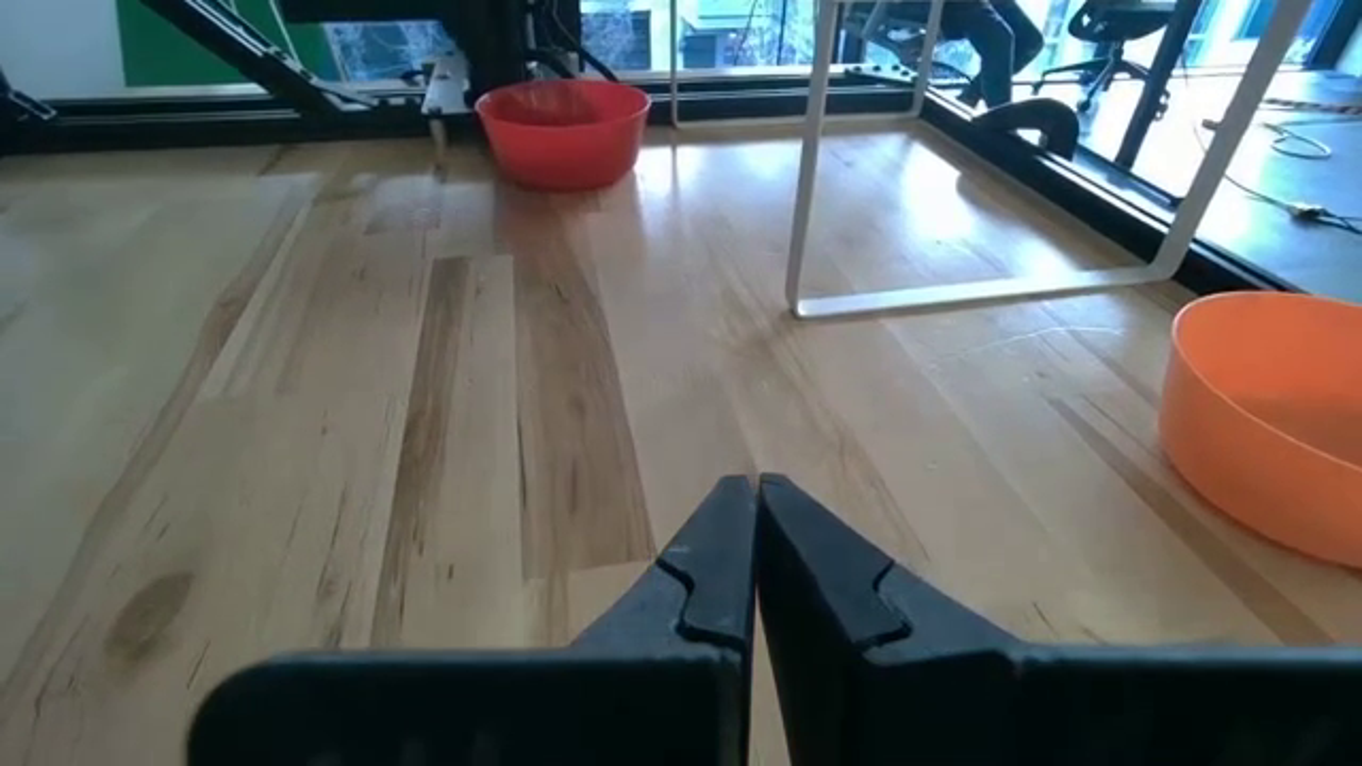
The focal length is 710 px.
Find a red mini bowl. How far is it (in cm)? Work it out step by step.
Location: (569, 156)
Endpoints: (488, 135), (641, 135)
Apparent span = 641 − 488 = 153 px
True span ≈ 10.0 cm
Depth = focal length × true span ÷ apparent span = 710 × 10.0 ÷ 153 = 46.4 cm
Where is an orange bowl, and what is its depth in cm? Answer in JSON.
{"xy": [1288, 339], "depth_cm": 28.5}
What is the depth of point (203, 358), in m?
0.316
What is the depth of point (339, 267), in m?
0.388
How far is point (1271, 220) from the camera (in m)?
2.364
